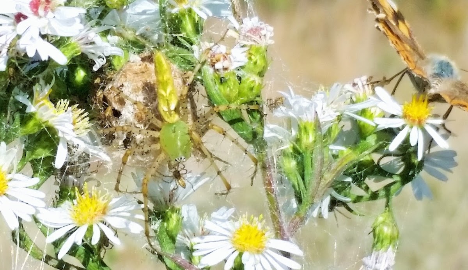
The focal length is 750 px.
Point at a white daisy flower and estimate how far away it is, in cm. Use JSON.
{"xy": [90, 218], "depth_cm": 11.8}
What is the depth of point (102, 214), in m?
0.12
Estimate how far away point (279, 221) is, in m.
0.12
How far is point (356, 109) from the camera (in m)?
0.12
